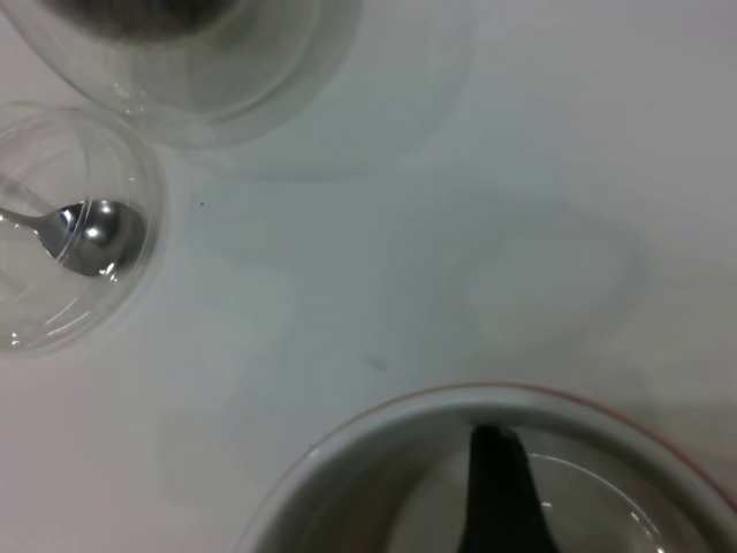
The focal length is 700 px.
From the camera, how far is the surface at (327, 278) (metres)? Tell me briefly.
=> The camera is 0.16 m from the surface at (327, 278).
distance from camera to the surface at (91, 119) (metres)? Tell me briefly.
=> About 0.20 m.
Give me the range from the camera to the surface at (369, 264). I need it in metres. Tell me briefly.
=> Roughly 0.16 m from the viewpoint.
Give me the depth of the surface at (525, 77). I need it in metres. Tell me briefly.
=> About 0.16 m from the camera.
Please report the distance between the lens and the surface at (390, 241). I need it in metres. Tell me briefly.
=> Close to 0.16 m.
Based on this photo, what's the distance between the surface at (390, 241) and the surface at (91, 119) (metres)? Tell me briefly.
=> About 0.10 m, straight-line.
From the camera, how far is the surface at (526, 139) (metres)? Tell me briefly.
=> Its depth is about 0.16 m.
What is the distance between the camera and the surface at (627, 311) (metres)? Tell me briefly.
=> That's 0.14 m.
